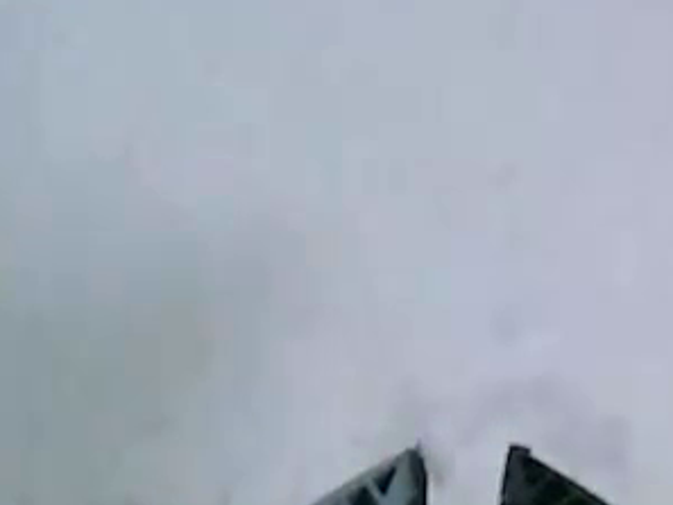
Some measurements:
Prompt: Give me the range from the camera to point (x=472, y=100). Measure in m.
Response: It's 0.21 meters away.

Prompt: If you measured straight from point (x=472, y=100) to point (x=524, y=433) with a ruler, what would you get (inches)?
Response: ~3 inches

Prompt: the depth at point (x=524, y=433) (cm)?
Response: Maybe 19 centimeters.

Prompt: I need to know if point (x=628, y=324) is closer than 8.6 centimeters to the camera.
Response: no

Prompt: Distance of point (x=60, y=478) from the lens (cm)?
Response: Estimated at 18 centimeters.

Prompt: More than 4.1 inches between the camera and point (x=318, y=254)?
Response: yes

